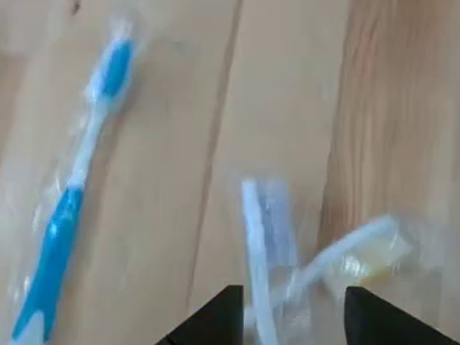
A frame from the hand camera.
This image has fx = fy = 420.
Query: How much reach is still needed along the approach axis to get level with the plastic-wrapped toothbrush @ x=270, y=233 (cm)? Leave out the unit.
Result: 4.4
